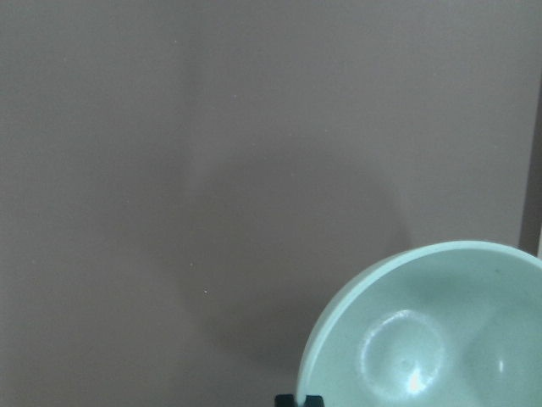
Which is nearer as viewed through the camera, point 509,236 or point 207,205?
point 207,205

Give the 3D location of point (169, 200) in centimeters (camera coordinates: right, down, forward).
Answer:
(-5.8, -0.3, 22.6)

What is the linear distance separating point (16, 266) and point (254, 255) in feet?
0.44

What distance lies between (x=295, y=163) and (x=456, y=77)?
111mm

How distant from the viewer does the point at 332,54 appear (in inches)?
9.04

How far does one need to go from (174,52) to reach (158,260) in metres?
0.12

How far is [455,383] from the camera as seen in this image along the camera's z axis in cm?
19.6

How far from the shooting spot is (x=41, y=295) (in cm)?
22.3

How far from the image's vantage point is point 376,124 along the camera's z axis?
0.23m

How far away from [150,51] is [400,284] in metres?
0.18

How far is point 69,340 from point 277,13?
0.22 meters

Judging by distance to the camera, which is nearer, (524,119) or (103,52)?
(103,52)

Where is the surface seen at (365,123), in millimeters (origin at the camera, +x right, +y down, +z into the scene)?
(56, -49, 235)

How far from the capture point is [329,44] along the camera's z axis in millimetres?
229

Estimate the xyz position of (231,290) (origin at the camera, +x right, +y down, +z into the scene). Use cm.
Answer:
(-2.4, 5.0, 23.3)

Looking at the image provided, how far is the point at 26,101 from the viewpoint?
0.21 metres

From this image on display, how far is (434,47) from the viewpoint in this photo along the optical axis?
235 millimetres

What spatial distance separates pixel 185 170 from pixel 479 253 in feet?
0.52

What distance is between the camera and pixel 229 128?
0.23 m

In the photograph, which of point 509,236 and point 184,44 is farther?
point 509,236

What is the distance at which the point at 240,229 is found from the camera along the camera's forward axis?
231 mm
